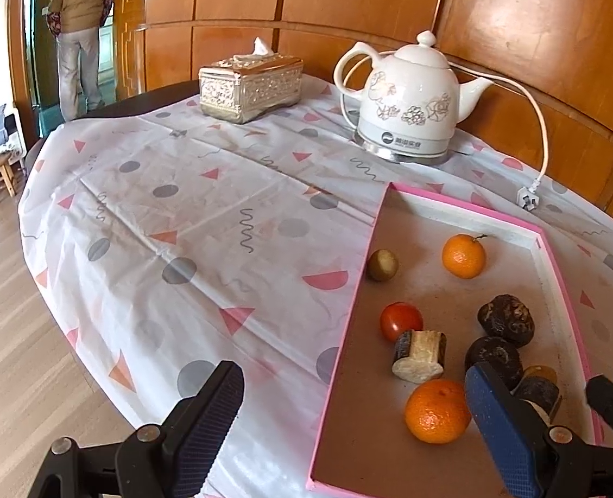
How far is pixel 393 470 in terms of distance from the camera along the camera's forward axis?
150mm

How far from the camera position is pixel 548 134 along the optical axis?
0.415 metres

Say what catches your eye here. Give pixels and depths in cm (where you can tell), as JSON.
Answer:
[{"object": "white electric kettle", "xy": [411, 104], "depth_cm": 39.9}, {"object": "person", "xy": [80, 26]}, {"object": "pink-rimmed tray", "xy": [566, 286]}, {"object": "tomato", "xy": [401, 320], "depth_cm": 20.7}, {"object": "small brown-green fruit", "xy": [382, 265], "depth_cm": 24.9}, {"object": "tissue box", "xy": [251, 85], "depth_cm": 50.0}]

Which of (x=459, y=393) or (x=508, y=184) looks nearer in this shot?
(x=459, y=393)

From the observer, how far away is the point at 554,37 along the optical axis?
32.8cm

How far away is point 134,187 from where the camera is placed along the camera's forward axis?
1.184ft

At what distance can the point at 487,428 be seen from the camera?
0.080 metres

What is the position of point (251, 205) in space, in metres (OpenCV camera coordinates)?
(-0.058, -0.045, 0.342)

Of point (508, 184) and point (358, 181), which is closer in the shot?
point (358, 181)

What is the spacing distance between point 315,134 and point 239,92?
147 millimetres

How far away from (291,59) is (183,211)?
39.5 cm

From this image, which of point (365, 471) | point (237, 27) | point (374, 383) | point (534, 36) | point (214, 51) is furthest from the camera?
point (214, 51)

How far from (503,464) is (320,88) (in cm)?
70.6

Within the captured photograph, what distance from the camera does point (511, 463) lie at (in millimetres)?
61

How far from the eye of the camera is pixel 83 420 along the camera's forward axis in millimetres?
536

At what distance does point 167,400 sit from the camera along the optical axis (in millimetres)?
186

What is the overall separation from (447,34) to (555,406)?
1.857 feet

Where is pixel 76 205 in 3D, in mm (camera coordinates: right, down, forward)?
(-278, -56, 328)
